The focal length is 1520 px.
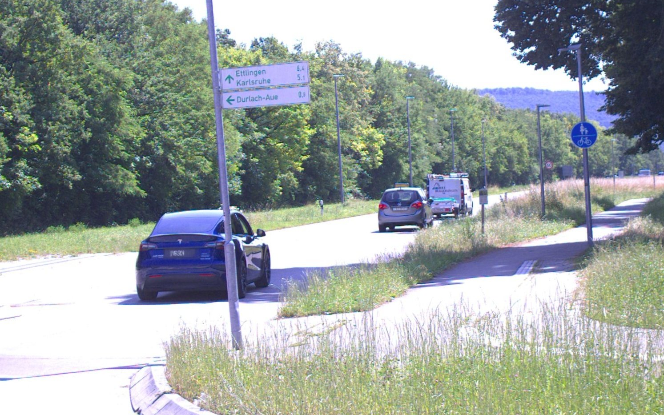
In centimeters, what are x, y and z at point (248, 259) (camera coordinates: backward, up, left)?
(-2679, -92, 147)

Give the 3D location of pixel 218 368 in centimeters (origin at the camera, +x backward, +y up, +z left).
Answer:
(-1161, -122, 87)

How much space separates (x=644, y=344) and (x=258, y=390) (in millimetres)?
2522

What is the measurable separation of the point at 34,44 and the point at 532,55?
133 ft

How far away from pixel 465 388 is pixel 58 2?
6798cm

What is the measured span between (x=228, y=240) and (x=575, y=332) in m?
17.3

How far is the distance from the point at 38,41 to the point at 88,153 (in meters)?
7.28

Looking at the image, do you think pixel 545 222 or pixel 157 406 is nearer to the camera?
pixel 157 406

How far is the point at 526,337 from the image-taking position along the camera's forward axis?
416 inches

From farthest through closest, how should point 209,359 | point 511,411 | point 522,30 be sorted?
1. point 522,30
2. point 209,359
3. point 511,411

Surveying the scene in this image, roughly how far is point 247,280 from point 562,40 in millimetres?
14073

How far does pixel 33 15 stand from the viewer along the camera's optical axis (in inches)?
2930

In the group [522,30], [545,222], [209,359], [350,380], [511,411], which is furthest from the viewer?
[545,222]

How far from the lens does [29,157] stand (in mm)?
70620

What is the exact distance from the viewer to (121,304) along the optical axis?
26.0 m

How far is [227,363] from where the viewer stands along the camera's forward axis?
11.6 meters

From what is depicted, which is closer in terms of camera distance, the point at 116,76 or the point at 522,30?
the point at 522,30

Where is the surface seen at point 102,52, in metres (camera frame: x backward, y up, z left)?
(-79.76, 8.07, 12.04)

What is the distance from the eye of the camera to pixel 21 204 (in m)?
70.9

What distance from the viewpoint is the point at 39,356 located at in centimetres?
1733

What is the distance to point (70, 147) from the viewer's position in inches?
2857

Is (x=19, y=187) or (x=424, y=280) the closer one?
(x=424, y=280)

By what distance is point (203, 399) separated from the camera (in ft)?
36.8
